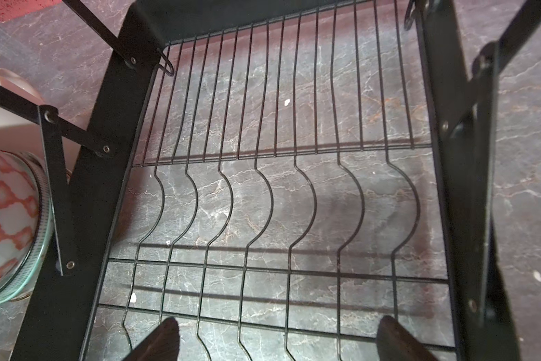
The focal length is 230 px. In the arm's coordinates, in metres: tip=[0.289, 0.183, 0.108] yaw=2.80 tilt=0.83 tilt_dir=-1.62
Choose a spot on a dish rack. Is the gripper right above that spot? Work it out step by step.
Dish rack: at (93, 213)
Spot straight below the gripper: (310, 306)
Gap right in the image ~ -0.176 m
Gap up in the image ~ 0.072 m
Image right, in the arm's axes = (cos(yaw), sin(yaw)) = (cos(2.80), sin(2.80)) = (-0.942, 0.335)
Image up, in the arm's axes = (-sin(yaw), cos(yaw)) = (-0.335, -0.942)
Move = gap right * image right + gap up * image up = -0.176 * (-0.942, 0.335) + 0.072 * (-0.335, -0.942) = (0.142, -0.127) m
Goal = tip + move = (0.289, 0.183) + (0.142, -0.127) = (0.431, 0.056) m
Length of the move = sqrt(0.142**2 + (-0.127)**2) = 0.191 m
Lined up (within 0.02 m)? 0.191 >= 0.02, so no
